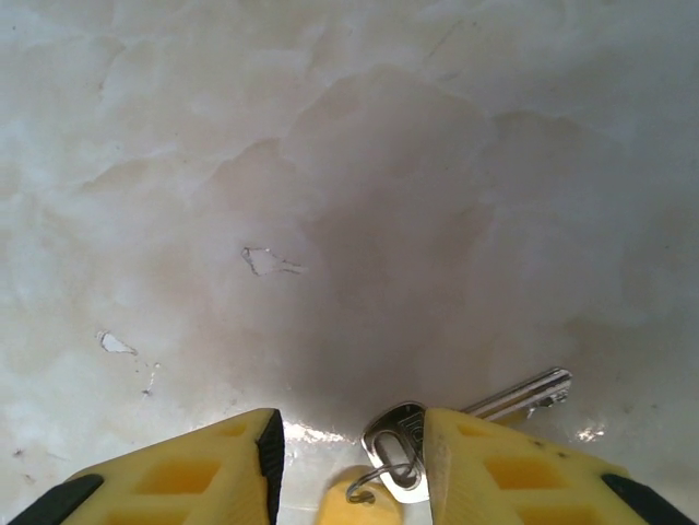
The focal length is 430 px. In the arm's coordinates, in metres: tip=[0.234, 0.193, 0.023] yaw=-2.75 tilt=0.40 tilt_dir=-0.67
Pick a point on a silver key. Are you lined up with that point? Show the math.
Silver key: pixel (406, 442)
Where the gripper would land: (365, 399)
Offset right in the image: about 0.011 m
Offset up in the image: about -0.010 m
Image right, in the arm's axes = (cos(yaw), sin(yaw)) = (cos(-2.75), sin(-2.75)) = (-0.924, -0.382)
Image up, in the arm's axes = (-sin(yaw), cos(yaw)) = (0.382, -0.924)
Move = offset right * image right + offset up * image up = 0.011 * (-0.924, -0.382) + (-0.010) * (0.382, -0.924) = (-0.014, 0.005) m
New position = tip + move = (0.234, 0.193) + (-0.014, 0.005) = (0.220, 0.198) m
Length of the move = sqrt((-0.014)^2 + 0.005^2) = 0.015 m
Lined up (within 0.02 m)? 0.015 < 0.02, so yes
